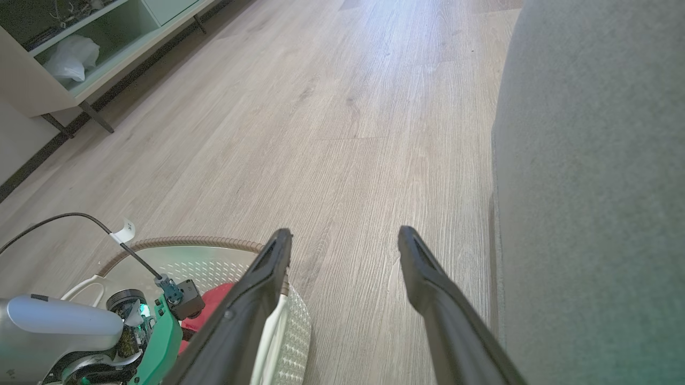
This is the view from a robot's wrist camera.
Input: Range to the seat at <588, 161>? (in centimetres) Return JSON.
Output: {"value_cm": 11.2}
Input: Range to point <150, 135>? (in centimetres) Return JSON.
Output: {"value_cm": 92.6}
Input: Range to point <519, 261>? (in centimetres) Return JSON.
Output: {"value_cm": 18.4}
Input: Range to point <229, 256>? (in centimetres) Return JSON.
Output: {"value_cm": 31.8}
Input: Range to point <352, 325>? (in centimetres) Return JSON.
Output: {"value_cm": 36.6}
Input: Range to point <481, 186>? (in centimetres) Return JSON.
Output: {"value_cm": 44.8}
